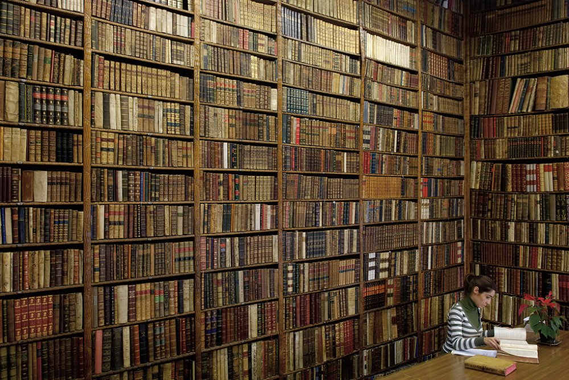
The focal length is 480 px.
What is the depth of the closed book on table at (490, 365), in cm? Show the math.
Opposite edges: (465, 360), (515, 369)
True size ≈ 26.7 cm
Size in the image = √((515 - 465)² + (369 - 360)²) = 51 px
Distance from the camera = focal length · true size / size in the image = 480 · 26.7 / 51 = 251.3 cm
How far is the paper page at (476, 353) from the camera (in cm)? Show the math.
Opposite edges: (451, 351), (497, 353)
True size ≈ 26.6 cm
Size in the image = √((497 - 451)² + (353 - 351)²) = 46 px
Distance from the camera = focal length · true size / size in the image = 480 · 26.6 / 46 = 277.6 cm
